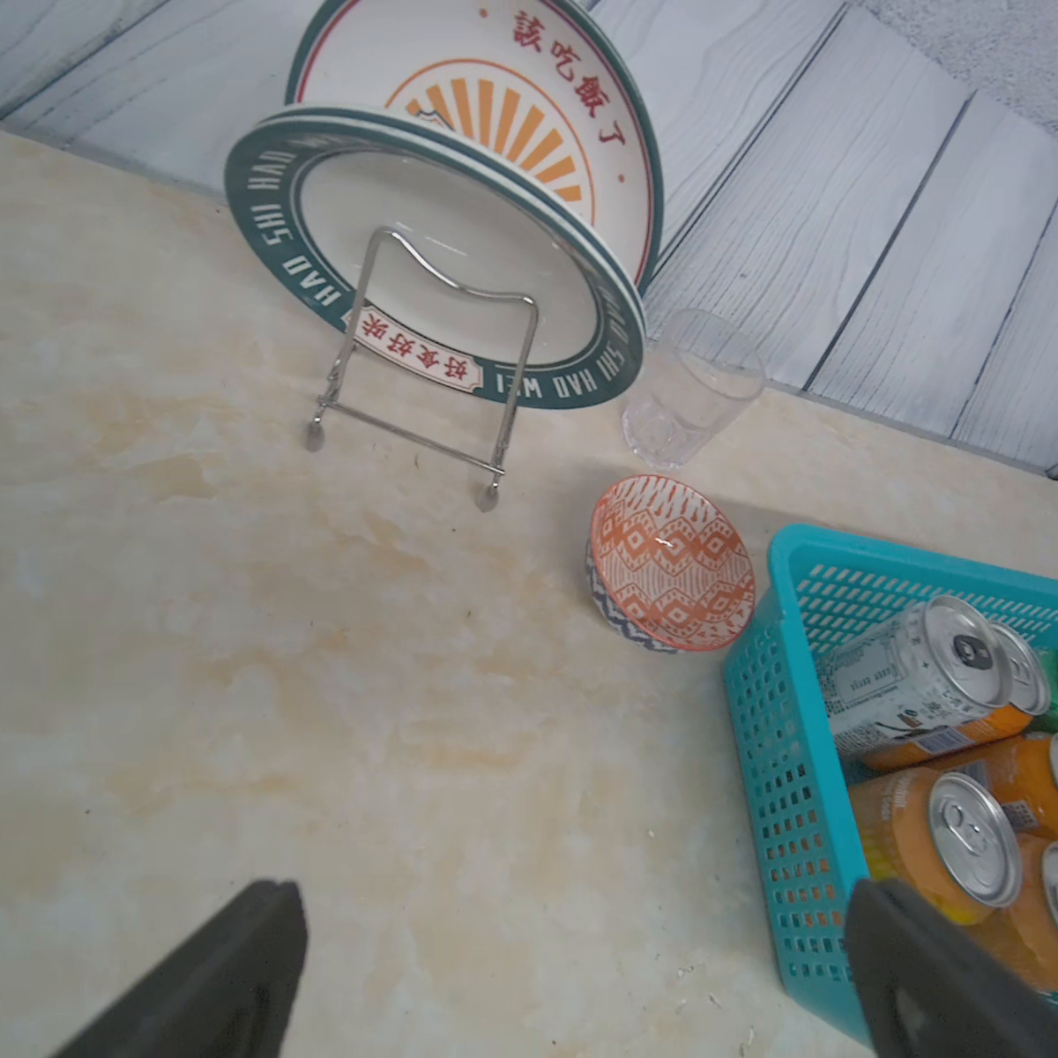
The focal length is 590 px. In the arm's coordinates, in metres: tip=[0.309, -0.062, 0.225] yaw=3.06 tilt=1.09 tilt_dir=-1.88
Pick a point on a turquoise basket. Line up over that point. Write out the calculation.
Turquoise basket: pixel (782, 761)
Where the gripper would land: (366, 940)
Gap right in the image ≈ 0.197 m
Gap up in the image ≈ 0.078 m
Image right, in the arm's axes = (cos(yaw), sin(yaw)) = (cos(3.06), sin(3.06)) = (-0.997, 0.082)
Image up, in the arm's axes = (-sin(yaw), cos(yaw)) = (-0.082, -0.997)
Move = gap right × image right + gap up × image up = 0.197 × (-0.997, 0.082) + 0.078 × (-0.082, -0.997) = (-0.203, -0.062) m
New position = tip + move = (0.309, -0.062) + (-0.203, -0.062) = (0.106, -0.124) m
Length of the move = √((-0.203)² + (-0.062)²) = 0.212 m
Lined up before moving (within 0.02 m)? 0.212 ≥ 0.02, so no
